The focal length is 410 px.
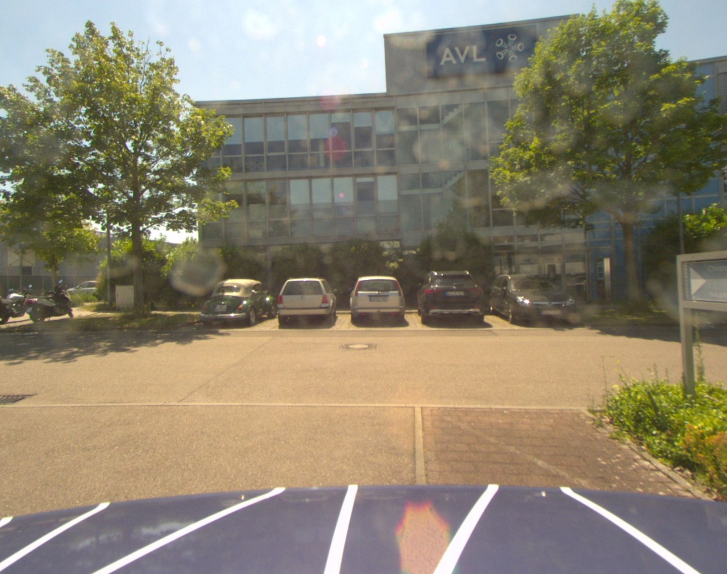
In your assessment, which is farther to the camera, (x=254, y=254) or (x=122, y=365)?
(x=254, y=254)

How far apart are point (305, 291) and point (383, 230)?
36.2 ft

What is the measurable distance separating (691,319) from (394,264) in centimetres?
1540

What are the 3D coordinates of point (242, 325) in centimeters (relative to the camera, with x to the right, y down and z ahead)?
(-402, 127, 1358)

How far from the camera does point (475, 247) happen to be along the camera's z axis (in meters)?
18.2

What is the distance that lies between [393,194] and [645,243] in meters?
12.9

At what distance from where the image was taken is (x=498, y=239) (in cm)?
2323

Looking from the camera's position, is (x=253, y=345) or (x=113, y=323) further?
(x=113, y=323)

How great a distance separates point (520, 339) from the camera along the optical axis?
10.8m

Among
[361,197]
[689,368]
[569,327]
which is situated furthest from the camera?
[361,197]

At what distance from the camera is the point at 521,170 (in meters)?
14.6

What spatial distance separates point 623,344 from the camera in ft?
32.1

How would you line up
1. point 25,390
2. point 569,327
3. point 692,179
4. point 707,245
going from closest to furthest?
point 25,390
point 569,327
point 692,179
point 707,245

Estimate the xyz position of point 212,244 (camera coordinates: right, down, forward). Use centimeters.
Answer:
(-816, -233, 2210)

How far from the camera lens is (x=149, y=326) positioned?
12.5 m

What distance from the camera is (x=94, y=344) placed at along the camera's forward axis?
10494 millimetres

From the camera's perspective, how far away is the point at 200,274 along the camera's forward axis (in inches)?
747

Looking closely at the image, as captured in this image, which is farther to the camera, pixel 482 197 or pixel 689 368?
pixel 482 197

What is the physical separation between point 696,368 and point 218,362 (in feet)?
24.4

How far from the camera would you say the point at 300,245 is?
19.9 meters

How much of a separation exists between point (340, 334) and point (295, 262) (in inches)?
327

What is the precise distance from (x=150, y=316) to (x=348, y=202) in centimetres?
1187

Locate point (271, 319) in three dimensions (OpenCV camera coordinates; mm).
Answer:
(-3405, 1206, 15227)
